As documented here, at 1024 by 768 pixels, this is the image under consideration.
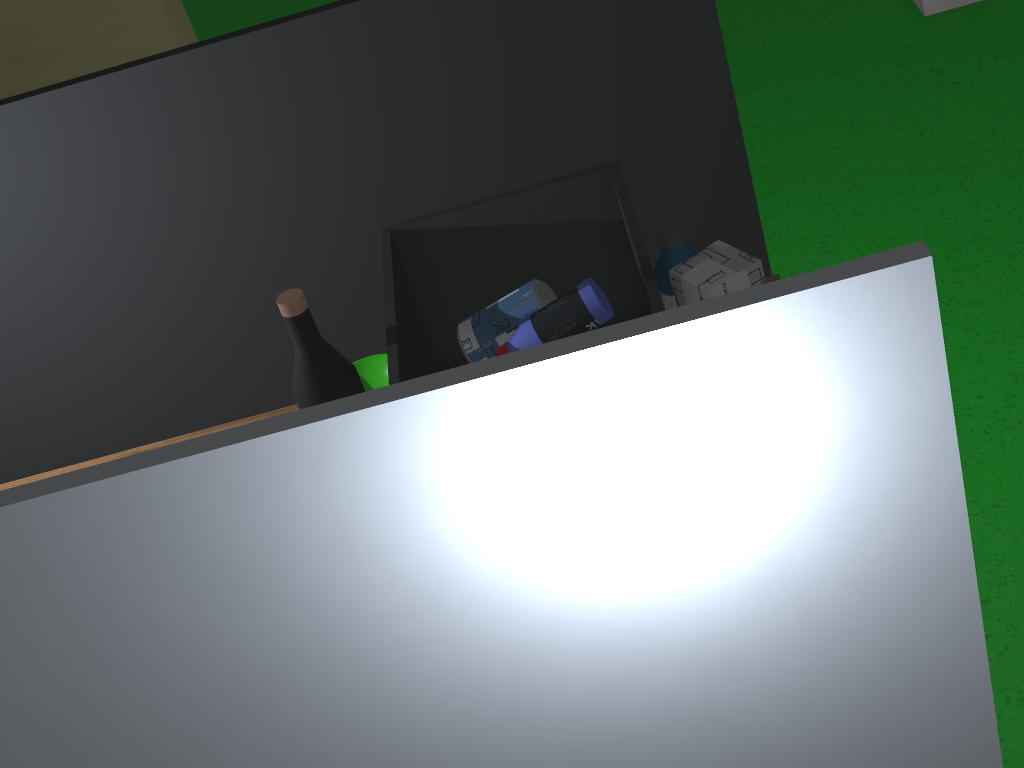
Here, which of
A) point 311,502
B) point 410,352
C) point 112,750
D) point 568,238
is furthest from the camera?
point 568,238

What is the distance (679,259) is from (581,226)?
0.160 meters

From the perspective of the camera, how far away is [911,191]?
10.857 feet

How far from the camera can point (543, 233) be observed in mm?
2005

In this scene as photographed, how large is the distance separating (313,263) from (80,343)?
0.351 meters

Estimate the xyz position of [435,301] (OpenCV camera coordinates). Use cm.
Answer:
(-9.6, -10.4, 204.6)

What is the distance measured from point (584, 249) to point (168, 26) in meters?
1.120

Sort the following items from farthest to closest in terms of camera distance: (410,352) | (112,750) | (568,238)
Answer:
1. (568,238)
2. (410,352)
3. (112,750)

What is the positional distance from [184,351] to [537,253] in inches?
22.77

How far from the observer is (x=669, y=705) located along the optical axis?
129.5 centimetres

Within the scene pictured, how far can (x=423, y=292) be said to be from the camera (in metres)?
2.037

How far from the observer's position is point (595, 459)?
3.768ft

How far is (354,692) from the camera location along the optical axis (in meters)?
1.259

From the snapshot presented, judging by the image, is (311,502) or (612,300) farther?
(612,300)

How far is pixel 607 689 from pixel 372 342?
1.112m

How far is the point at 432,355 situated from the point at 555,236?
0.218 m

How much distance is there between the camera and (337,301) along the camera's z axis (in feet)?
7.453

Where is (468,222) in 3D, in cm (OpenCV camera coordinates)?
(-5.3, -19.7, 198.6)

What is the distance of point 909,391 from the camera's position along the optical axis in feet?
3.729

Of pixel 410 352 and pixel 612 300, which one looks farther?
pixel 612 300

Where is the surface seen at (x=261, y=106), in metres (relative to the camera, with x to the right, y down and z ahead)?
(-0.322, -0.357, 2.096)

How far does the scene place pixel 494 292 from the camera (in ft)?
6.713
